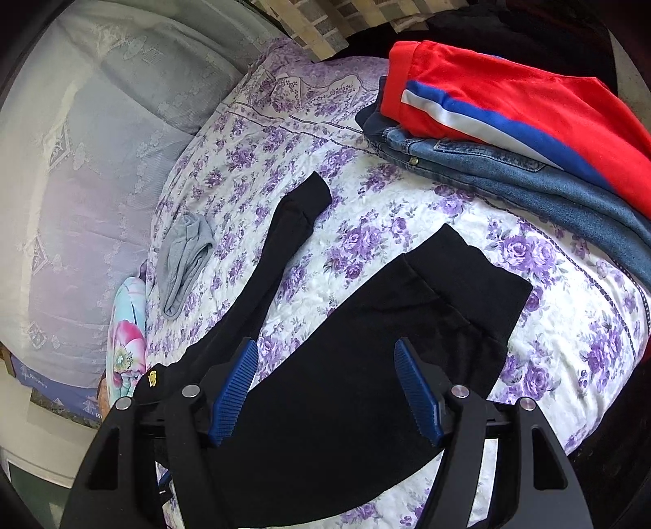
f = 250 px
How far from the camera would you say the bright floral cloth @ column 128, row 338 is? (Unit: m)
The depth is 0.59 m.

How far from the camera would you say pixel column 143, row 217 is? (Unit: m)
The depth is 0.67 m.

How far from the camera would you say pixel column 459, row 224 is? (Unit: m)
The depth is 0.18 m.

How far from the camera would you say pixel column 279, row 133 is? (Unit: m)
The depth is 0.50 m.

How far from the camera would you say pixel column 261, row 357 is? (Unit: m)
The depth is 0.29 m.

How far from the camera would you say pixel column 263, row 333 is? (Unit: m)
The depth is 0.29 m.

